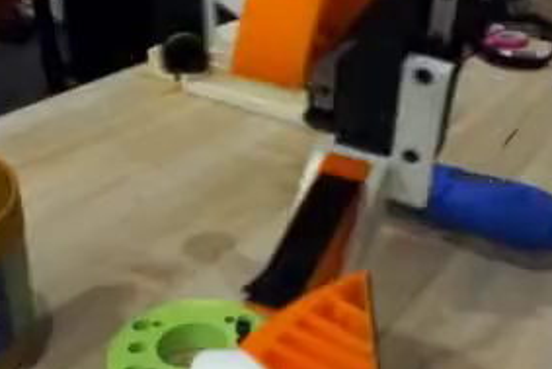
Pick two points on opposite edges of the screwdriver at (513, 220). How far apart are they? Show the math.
True span ≈ 4.6 cm
Edge pixels: (507, 246), (523, 184)
Apparent span = √((523 - 507)² + (246 - 184)²) = 64 px
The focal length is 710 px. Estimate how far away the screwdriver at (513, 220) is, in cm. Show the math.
Distance = focal length · true span / apparent span = 710 · 4.6 / 64 = 51.0 cm
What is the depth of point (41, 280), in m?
0.46
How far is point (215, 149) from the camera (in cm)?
63.4
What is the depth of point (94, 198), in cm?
55.0
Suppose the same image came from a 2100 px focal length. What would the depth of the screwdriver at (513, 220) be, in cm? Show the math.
Distance = focal length · true span / apparent span = 2100 · 4.6 / 64 = 150.9 cm
